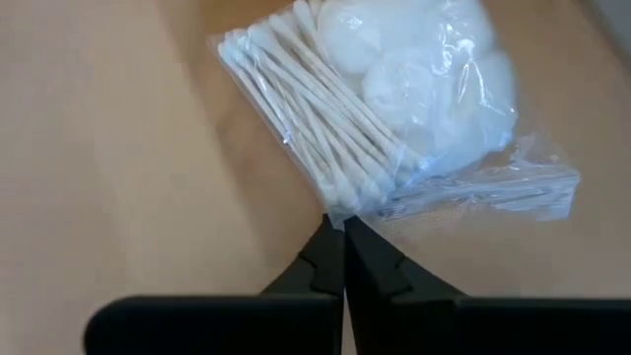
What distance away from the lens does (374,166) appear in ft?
0.362

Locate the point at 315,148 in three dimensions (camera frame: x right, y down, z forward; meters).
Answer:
(0.001, -0.009, 0.114)

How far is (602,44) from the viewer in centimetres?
11.9

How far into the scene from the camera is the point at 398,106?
11.3 cm

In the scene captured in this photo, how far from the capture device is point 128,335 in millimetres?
34

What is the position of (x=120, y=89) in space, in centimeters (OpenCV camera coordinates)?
(-7.6, -3.4, 12.6)

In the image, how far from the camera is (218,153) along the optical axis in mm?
118

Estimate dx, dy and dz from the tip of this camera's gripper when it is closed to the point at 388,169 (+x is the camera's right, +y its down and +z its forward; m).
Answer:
(0.015, -0.020, 0.001)

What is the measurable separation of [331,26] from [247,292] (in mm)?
100

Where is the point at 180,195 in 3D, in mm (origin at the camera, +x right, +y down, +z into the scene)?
(-48, 8, 116)

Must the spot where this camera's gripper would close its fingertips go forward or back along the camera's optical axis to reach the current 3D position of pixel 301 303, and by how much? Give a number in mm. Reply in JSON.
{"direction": "back", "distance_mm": 74}

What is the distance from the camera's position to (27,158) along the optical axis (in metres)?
0.122

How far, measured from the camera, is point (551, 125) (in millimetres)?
114

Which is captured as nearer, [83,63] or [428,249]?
[428,249]

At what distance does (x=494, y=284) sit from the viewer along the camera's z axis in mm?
104

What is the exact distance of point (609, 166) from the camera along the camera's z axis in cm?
11.0

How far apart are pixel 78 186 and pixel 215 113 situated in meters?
0.057

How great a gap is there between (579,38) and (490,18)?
3.3 cm

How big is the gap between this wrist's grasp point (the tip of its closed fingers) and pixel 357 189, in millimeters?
14

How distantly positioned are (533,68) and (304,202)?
99mm

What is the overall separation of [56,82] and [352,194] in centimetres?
12.6

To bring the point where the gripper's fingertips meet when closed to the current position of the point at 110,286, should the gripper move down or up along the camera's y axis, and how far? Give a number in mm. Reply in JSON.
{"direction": "down", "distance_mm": 20}

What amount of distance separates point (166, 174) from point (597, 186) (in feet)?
0.498
